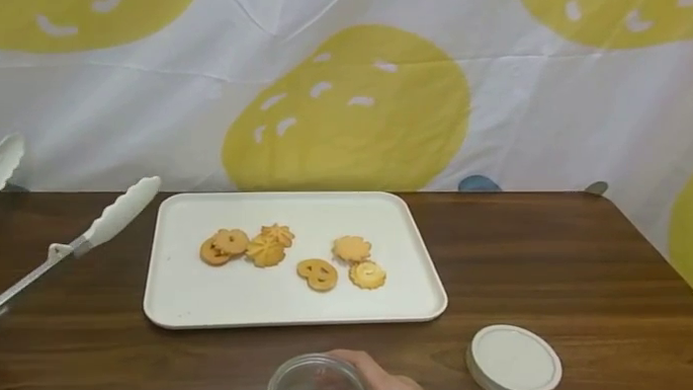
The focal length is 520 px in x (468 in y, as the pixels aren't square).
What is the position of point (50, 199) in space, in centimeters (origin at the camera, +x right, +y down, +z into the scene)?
(-37.5, 0.5, 61.9)

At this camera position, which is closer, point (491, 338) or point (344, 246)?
point (491, 338)

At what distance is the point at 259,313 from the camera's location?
0.496m

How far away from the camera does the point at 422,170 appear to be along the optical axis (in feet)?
2.304

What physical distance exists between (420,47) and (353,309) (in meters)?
0.312

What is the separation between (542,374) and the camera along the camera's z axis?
47.8 centimetres

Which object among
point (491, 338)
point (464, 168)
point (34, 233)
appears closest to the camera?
point (491, 338)

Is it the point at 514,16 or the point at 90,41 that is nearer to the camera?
the point at 90,41

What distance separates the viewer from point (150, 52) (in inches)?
20.56

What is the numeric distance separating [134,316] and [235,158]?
0.245 m

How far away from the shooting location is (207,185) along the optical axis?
64.7 cm

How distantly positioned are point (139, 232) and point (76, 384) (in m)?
0.197

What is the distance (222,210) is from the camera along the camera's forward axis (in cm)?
61.2

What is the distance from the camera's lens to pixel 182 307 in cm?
49.0

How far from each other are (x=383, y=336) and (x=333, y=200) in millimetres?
209

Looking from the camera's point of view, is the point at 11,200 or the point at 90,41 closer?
the point at 90,41

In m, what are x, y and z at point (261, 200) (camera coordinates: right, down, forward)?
(-0.106, 0.008, 0.633)

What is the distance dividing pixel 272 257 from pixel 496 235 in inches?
11.40

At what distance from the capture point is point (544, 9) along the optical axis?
22.86 inches

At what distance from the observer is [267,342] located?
48.4cm

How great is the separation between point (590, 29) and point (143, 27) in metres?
0.471

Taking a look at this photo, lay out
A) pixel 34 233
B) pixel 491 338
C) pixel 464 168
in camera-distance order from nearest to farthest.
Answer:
1. pixel 491 338
2. pixel 34 233
3. pixel 464 168

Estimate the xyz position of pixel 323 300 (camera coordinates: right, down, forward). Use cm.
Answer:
(-2.4, 11.9, 52.6)
